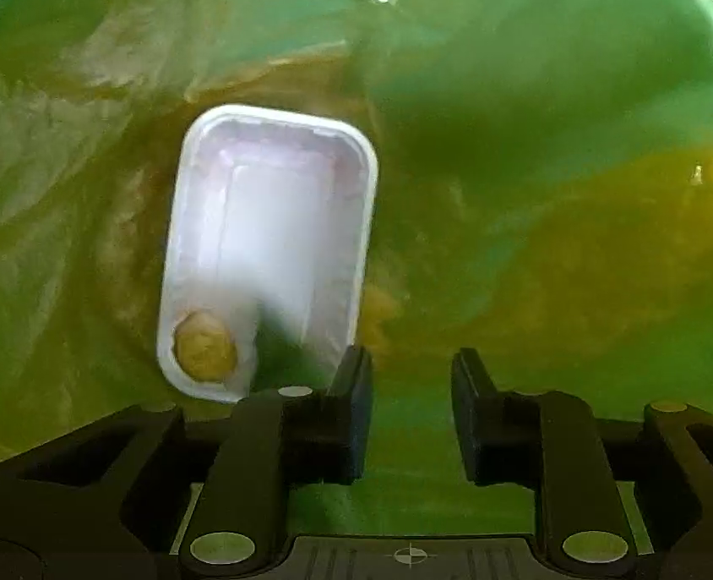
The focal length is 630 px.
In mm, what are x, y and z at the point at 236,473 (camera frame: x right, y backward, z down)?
(-16, -80, 24)

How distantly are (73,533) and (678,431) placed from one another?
8.0 cm

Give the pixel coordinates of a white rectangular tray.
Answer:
[271, 238]

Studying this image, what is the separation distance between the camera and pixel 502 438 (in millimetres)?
100

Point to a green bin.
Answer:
(617, 128)

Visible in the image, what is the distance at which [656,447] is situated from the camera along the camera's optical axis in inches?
3.21

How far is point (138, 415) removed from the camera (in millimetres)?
91

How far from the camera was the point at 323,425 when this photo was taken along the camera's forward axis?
0.330 feet

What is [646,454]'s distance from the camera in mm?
86

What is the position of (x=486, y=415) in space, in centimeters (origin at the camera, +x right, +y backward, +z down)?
(2.2, -10.4, 2.2)

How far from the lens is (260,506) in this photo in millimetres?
73

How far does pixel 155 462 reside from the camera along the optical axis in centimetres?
8.1

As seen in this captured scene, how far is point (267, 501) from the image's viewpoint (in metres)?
0.07
